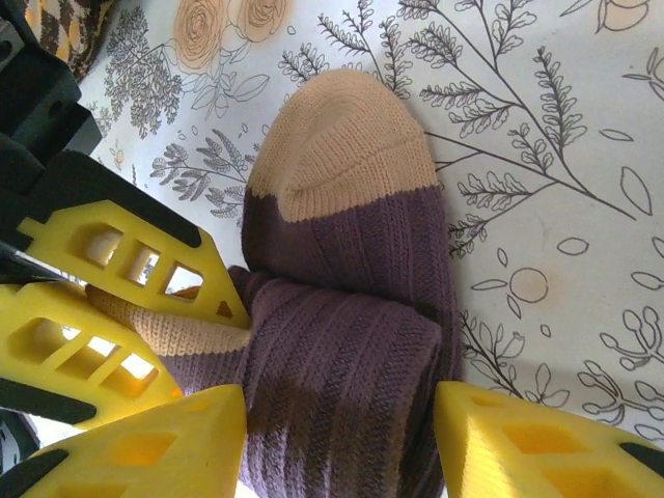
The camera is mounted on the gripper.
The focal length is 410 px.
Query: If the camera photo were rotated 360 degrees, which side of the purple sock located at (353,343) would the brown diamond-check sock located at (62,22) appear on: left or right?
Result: left
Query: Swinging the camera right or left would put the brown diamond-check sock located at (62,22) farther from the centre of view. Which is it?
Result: right
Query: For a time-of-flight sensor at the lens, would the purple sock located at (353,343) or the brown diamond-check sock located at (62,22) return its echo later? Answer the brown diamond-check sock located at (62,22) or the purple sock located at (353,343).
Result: the brown diamond-check sock
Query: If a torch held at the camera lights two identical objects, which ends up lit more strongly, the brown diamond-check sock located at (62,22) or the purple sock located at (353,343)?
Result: the purple sock
